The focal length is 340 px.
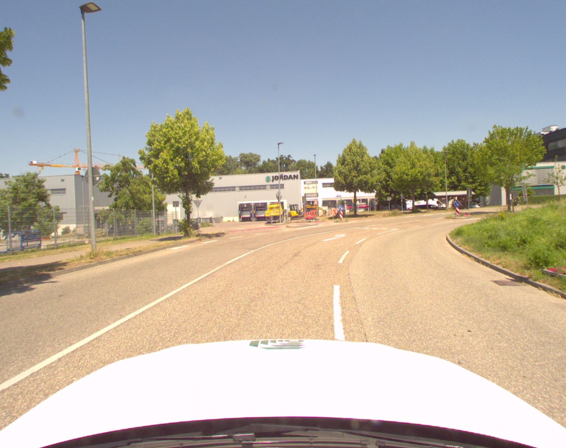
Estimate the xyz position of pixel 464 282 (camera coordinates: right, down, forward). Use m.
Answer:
(3.66, 1.16, 6.96)

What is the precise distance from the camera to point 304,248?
1395cm

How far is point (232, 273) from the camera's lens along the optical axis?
8474mm

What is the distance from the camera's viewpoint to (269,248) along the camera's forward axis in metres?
14.3

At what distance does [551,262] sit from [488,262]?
185 centimetres

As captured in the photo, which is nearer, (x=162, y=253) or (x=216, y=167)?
(x=162, y=253)

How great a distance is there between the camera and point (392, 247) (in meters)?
13.5

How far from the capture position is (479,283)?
6917 millimetres

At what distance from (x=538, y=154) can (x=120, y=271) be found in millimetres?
44355

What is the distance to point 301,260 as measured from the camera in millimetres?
10449

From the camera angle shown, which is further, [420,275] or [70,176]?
[70,176]

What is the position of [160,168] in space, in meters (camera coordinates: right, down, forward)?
(-6.51, -2.90, 17.56)

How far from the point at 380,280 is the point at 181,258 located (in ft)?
22.9

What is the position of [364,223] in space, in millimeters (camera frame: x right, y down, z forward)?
(7362, -44, 30890)

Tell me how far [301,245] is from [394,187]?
34386 mm

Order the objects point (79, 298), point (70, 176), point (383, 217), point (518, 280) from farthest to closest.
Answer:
point (70, 176) → point (383, 217) → point (518, 280) → point (79, 298)

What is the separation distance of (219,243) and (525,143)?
118ft

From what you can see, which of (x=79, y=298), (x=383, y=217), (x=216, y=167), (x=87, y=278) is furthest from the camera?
(x=383, y=217)

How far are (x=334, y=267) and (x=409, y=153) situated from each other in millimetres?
39386

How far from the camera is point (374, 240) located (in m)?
17.0

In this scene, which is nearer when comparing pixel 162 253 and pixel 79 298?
pixel 79 298

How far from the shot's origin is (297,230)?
25.2 m

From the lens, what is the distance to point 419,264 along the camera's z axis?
30.8 ft
